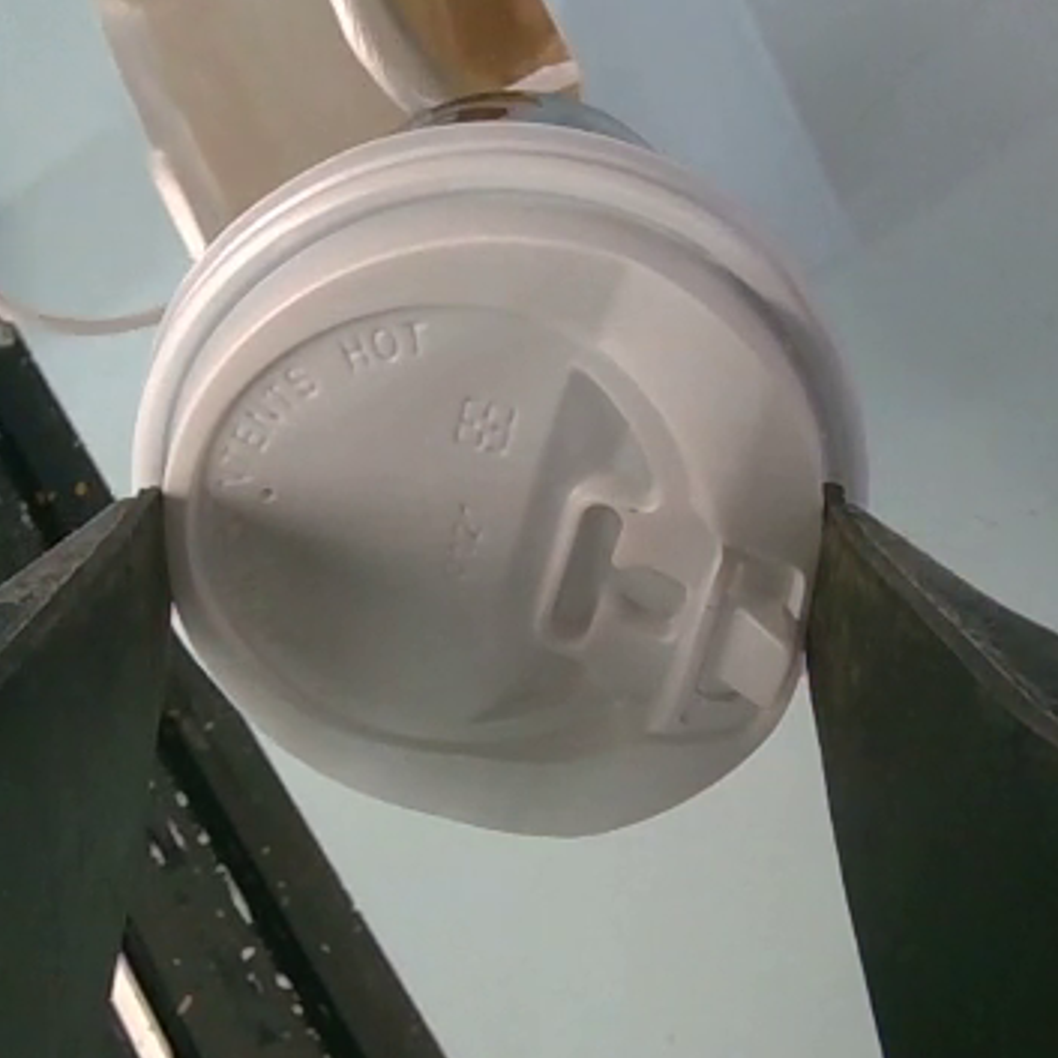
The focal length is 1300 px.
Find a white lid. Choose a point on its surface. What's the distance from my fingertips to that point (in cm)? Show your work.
Where the fingertips would meet: pixel (491, 522), depth ≈ 14.9 cm
White lid: pixel (499, 436), depth ≈ 13.9 cm
Forward = object depth - fingertip depth = 13.9 - 14.9 = -1.0 cm
Right of the fingertips ≈ 0.1 cm
Down from the fingertips ≈ -1.0 cm
Distance = sqrt(forward^2 + right^2 + down^2) = sqrt((-1.0)^2 + 0.1^2 + (-1.0)^2) = 1.4 cm
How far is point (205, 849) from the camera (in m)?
0.499
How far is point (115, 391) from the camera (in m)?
0.599
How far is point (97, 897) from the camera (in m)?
0.115
